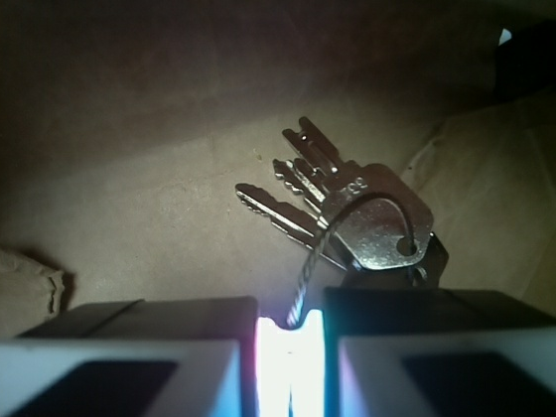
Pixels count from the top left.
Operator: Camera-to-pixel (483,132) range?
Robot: 0.097m
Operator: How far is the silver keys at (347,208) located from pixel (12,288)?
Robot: 0.098m
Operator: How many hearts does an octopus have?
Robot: An octopus has three hearts.
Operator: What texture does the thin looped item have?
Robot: Twisted, like rope
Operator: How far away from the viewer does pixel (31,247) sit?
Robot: 0.090m
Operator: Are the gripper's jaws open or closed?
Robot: The jaws are slightly open, with a narrow gap between them.
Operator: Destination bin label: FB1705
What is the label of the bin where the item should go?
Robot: The item should go in the bin labelled FB1705.
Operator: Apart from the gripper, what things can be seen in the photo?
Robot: Keys, a wire loop, brown cardboard
